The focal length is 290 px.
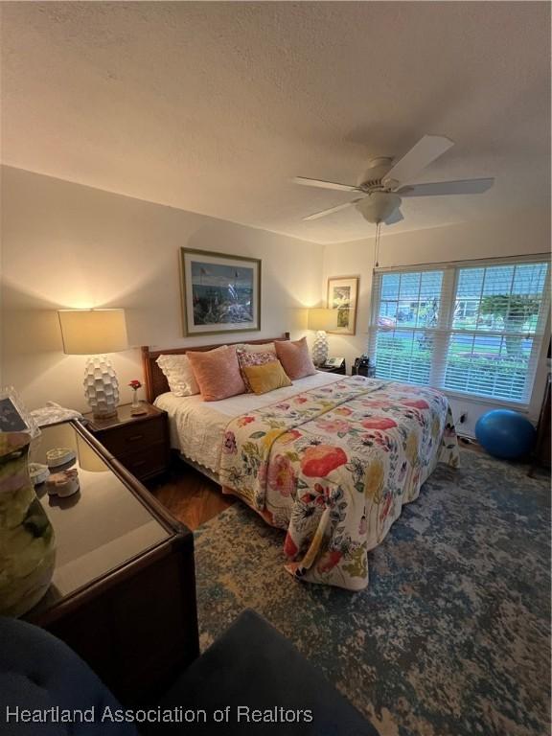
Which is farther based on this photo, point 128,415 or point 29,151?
point 128,415

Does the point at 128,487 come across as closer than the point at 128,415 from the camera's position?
Yes

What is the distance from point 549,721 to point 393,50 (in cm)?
256

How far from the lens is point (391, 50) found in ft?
3.43

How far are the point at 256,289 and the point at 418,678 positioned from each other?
3.27 metres

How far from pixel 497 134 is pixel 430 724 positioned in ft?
8.78

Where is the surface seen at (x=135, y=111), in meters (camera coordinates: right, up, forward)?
(-0.66, 1.20, 1.36)

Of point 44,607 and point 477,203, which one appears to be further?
point 477,203

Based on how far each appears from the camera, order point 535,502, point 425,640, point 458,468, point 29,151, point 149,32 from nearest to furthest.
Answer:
1. point 149,32
2. point 425,640
3. point 29,151
4. point 535,502
5. point 458,468

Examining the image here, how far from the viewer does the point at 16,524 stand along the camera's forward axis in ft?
2.04

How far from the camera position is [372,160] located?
1797mm

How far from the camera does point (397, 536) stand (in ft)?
6.44

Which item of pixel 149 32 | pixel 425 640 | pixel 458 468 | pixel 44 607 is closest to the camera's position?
pixel 44 607

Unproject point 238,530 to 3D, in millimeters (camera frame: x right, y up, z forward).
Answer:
(-259, -1113, 1996)

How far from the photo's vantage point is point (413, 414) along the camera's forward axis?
2.17 metres

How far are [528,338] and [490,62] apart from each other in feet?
8.56

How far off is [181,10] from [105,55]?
0.36 m

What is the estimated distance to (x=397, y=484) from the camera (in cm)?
192

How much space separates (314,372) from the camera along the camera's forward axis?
3441mm

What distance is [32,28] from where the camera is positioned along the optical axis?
0.97 meters

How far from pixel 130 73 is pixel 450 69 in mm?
1245

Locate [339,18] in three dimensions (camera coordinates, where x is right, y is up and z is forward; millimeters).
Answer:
(204, 1117, 932)

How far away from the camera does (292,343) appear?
3418 millimetres
